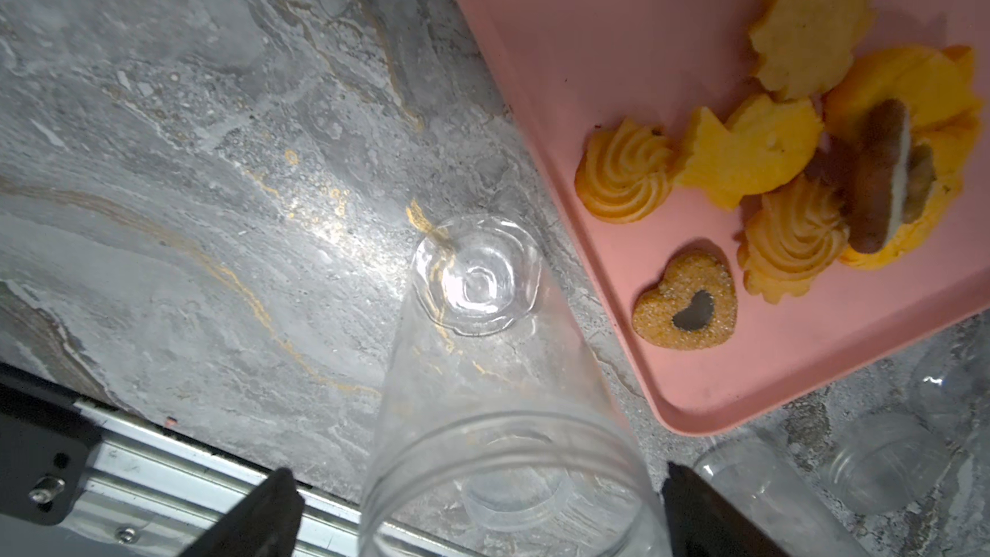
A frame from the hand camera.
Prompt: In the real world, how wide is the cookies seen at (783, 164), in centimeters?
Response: Close to 3.2 centimeters.

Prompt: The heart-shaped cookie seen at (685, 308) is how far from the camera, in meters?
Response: I'd say 0.181 meters.

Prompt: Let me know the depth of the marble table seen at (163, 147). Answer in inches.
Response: Approximately 5.9 inches.

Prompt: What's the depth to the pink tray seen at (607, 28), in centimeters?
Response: Estimated at 14.2 centimeters.

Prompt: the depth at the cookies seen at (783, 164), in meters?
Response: Its depth is about 0.148 meters.

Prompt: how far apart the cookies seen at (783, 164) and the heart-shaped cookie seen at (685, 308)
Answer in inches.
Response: Approximately 2.7 inches.

